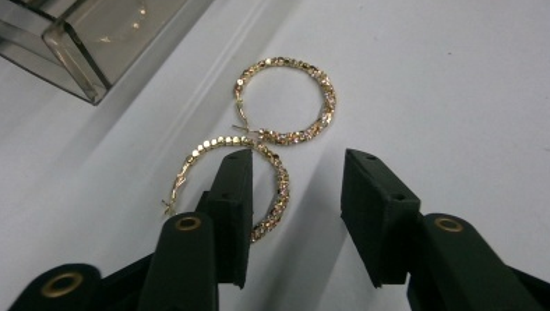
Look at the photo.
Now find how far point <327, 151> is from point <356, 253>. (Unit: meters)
about 0.041 m
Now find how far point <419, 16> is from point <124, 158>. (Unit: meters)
about 0.160 m
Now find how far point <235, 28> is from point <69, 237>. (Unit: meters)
about 0.116 m
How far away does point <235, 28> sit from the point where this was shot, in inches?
about 5.9 in
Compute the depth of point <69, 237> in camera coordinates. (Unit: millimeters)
about 108 mm
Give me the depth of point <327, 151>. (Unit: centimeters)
about 12.6 cm
